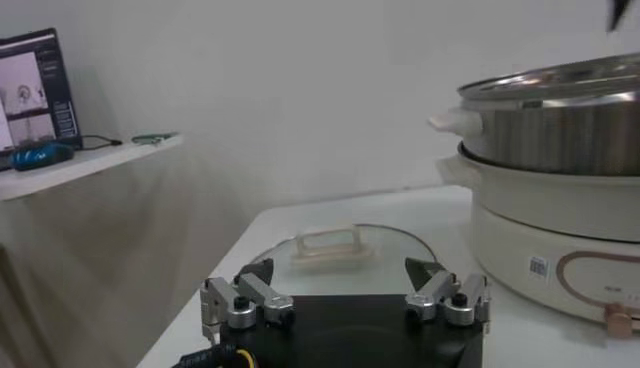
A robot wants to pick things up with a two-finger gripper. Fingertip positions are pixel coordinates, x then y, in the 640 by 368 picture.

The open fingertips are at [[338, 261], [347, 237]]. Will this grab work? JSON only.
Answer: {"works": true}

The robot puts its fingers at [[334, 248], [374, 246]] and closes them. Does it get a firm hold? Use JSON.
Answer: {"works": false, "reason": "finger_hits_object"}

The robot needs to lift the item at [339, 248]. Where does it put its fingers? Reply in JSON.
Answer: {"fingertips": [[327, 262], [336, 238]]}

